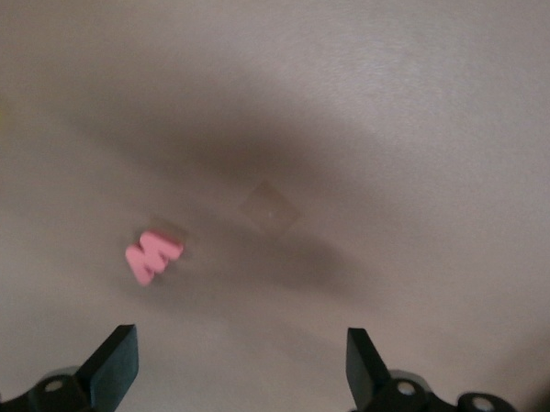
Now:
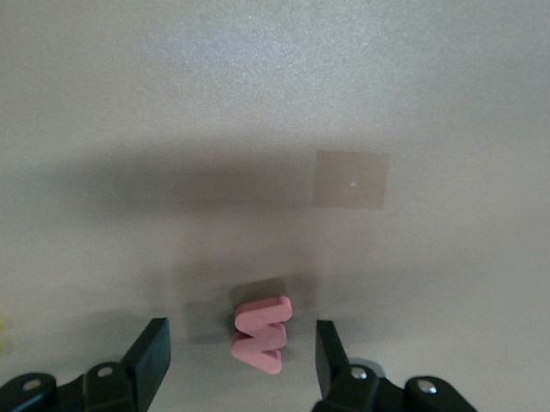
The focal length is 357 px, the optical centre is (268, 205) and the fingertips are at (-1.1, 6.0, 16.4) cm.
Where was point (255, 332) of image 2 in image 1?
[148, 251]
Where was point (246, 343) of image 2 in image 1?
[138, 253]
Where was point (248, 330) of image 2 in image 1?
[144, 247]
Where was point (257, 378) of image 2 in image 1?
[129, 279]
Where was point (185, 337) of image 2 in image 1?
[110, 224]
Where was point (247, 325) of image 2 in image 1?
[146, 243]
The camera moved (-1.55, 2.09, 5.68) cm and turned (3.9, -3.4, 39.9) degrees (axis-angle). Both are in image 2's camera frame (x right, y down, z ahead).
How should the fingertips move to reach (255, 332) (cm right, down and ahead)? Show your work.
Match in image 1: (148, 251)
Lens distortion: small
With the camera's turn undone = (148, 251) rotated by (-3.9, 3.4, -39.9) degrees = (233, 333)
Shift in x = 233 − 255 = -22 px
Pixels from centre = 233 − 268 = -35 px
Depth = (focal length × move right − pixels from centre × move ahead) ÷ shift = (357 × (-1.55) − (-35) × 5.68) ÷ (-22) = (-553.35 − (-198.8)) ÷ (-22) = -354.55 ÷ (-22) = 16.1 cm
Right of the camera = (x − centre x) × depth ÷ focal length = (255 − 268) × 16.1 ÷ 357 = -0.6 cm
Down from the camera = (y − centre y) × depth ÷ focal length = (332 − 205) × 16.1 ÷ 357 = 5.7 cm
Offset = (right, down, depth) − fingertips = (-0.6, 5.7, 16.1) − (-1.1, 6.0, 16.4) = (0.5, -0.3, -0.3) cm
If I closed now, would that point be between the fingertips? yes
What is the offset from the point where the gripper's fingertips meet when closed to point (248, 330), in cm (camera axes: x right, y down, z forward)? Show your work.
Match in image 1: (144, 247)
Lens distortion: small
With the camera's turn undone = (144, 247) rotated by (-3.9, 3.4, -39.9) degrees = (227, 332)
Shift in x = 227 − 248 = -21 px
Pixels from centre = 227 − 268 = -41 px
Depth = (focal length × move right − pixels from centre × move ahead) ÷ shift = (357 × (-1.55) − (-41) × 5.68) ÷ (-21) = (-553.35 − (-232.88)) ÷ (-21) = -320.47 ÷ (-21) = 15.3 cm
Right of the camera = (x − centre x) × depth ÷ focal length = (248 − 268) × 15.3 ÷ 357 = -0.9 cm
Down from the camera = (y − centre y) × depth ÷ focal length = (330 − 205) × 15.3 ÷ 357 = 5.4 cm
Offset = (right, down, depth) − fingertips = (-0.9, 5.4, 15.3) − (-1.1, 6.0, 16.4) = (0.2, -0.6, -1.1) cm
If I closed now, would that point be between the fingertips? yes
